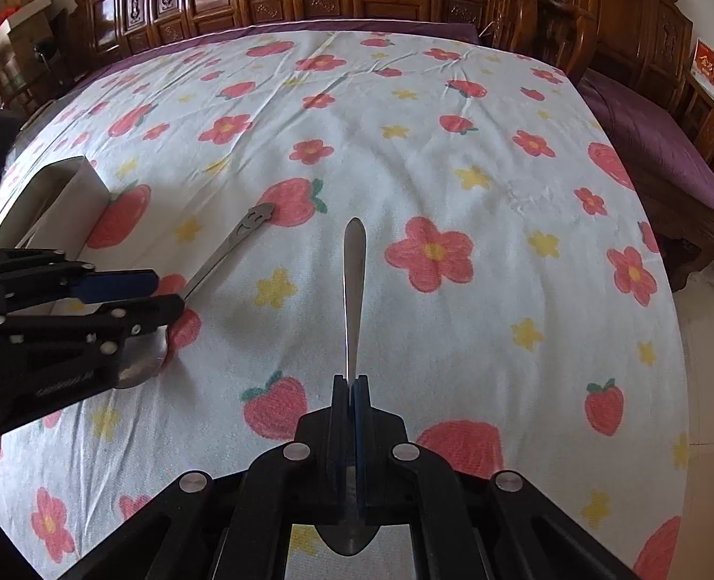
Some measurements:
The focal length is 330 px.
In three-dimensional space, how far apart are the smiley spoon at column 233, row 243 and the spot at column 425, row 469? In centimetres, please.
Answer:
18.8 cm.
the depth at the smiley spoon at column 233, row 243? In centimetres, please.
Answer:
21.1 cm.
Give me the range from the camera to the spot at column 110, row 97. In centimetres, please.
Answer:
42.2 cm.
Would you say the spot at column 328, row 59 sits under 90 cm away from the camera? Write 1 for yes and 0 for no.
Answer:
1
What's the camera depth reading for the spot at column 425, row 469? In centimetres, please.
Answer:
7.0 cm.
How far off is the spot at column 389, row 517 from whoever took this picture? In centimetres, please.
Answer:
6.3 cm.
depth of the spot at column 85, row 368
In centimetres, please.
Answer:
8.7 cm.
Please tell me the depth of the spot at column 407, row 42 as seen from the camera. In centimetres, please.
Answer:
41.4 cm.
